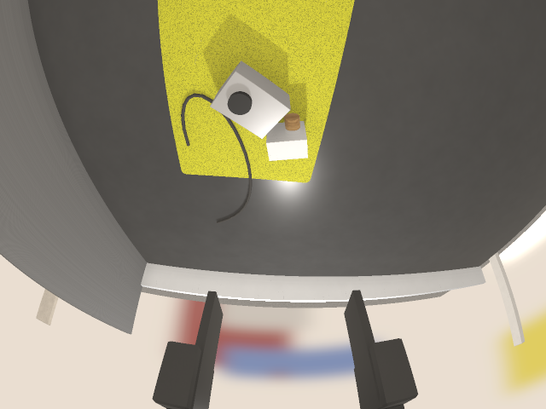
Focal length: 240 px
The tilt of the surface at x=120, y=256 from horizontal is 90 degrees.
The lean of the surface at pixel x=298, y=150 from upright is 90 degrees.
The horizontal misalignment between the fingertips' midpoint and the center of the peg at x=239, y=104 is 6 centimetres.
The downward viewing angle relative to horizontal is 40 degrees.
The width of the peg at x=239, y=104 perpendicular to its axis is 3 centimetres.
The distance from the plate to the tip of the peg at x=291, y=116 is 2 centimetres.
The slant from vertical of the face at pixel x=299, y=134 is 1 degree.
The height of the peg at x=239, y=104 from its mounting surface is 1 centimetre.
